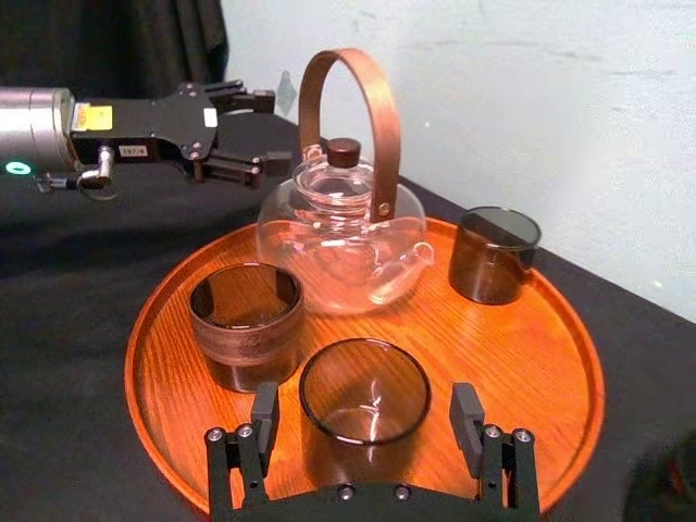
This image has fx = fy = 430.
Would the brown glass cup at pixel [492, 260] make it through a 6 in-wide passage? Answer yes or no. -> Yes
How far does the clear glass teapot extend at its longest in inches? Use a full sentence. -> End to end, the clear glass teapot spans about 7.3 in.
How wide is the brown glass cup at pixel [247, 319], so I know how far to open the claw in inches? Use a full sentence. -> The brown glass cup at pixel [247, 319] is roughly 2.6 in across.
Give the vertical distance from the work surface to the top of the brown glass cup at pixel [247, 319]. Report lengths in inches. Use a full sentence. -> The top of the brown glass cup at pixel [247, 319] is 2.5 in above the work surface.
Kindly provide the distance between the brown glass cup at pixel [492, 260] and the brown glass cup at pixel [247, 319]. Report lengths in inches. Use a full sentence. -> The Euclidean distance from the brown glass cup at pixel [492, 260] to the brown glass cup at pixel [247, 319] measures 7.7 in.
